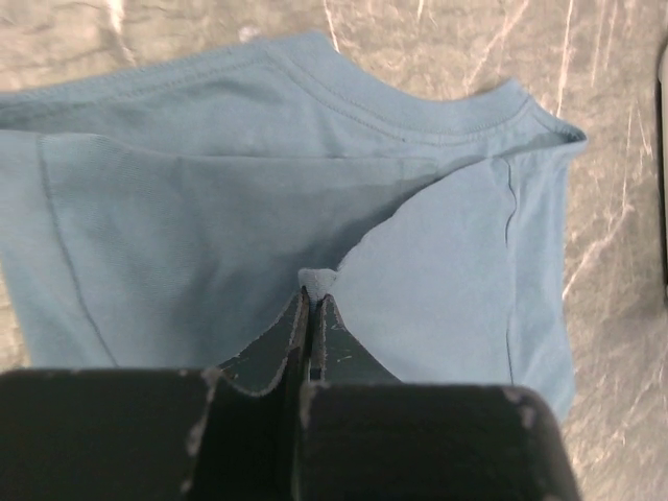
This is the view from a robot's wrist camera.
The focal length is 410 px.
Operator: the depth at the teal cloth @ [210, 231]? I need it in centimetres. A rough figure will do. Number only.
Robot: 18
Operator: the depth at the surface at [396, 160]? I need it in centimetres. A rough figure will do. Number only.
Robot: 23
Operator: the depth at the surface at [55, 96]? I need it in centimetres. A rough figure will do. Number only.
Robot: 15
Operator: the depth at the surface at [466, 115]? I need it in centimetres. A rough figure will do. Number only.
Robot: 26
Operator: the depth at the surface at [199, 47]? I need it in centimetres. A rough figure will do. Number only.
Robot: 18
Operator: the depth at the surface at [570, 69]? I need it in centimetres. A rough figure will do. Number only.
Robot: 32
